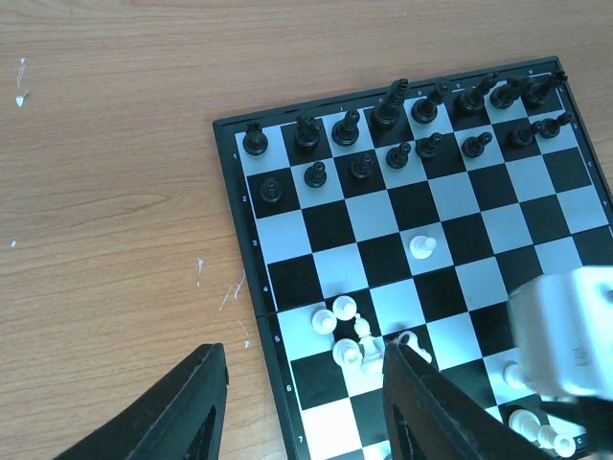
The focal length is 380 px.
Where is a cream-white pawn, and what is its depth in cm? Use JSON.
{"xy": [343, 306], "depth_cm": 24.5}
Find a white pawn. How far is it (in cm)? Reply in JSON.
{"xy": [422, 246], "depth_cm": 25.7}
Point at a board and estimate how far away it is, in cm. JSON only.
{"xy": [511, 216], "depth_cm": 27.2}
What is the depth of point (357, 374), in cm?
24.4
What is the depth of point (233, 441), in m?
0.25
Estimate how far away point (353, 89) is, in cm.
29.9
